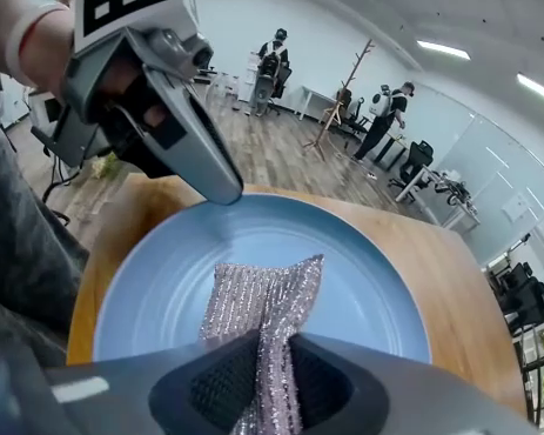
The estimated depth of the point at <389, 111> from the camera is 249.8 cm.
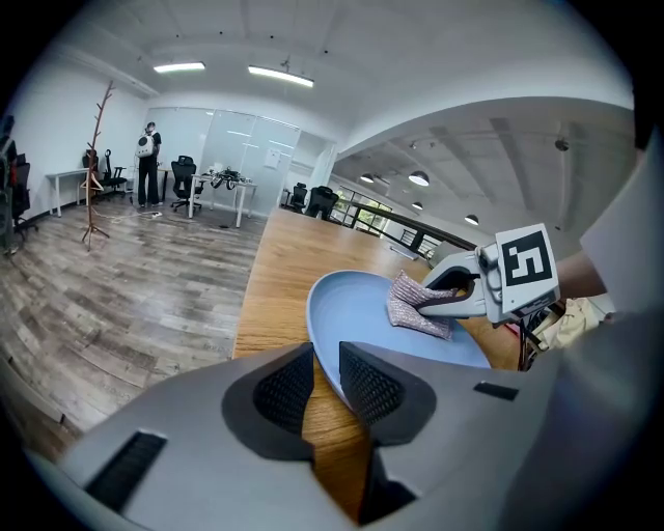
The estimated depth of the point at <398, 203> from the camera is 599.5 cm.
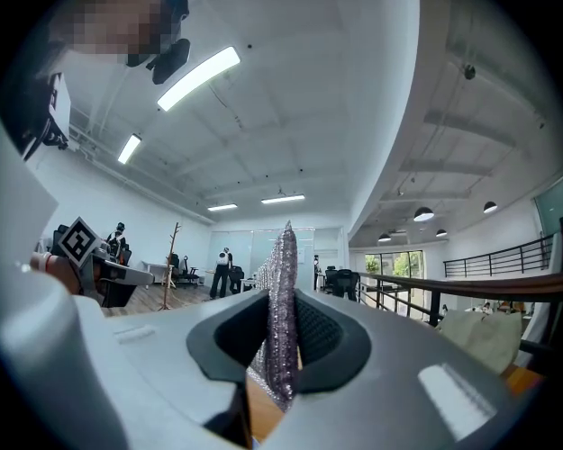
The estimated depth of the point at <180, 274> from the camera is 394.9 cm.
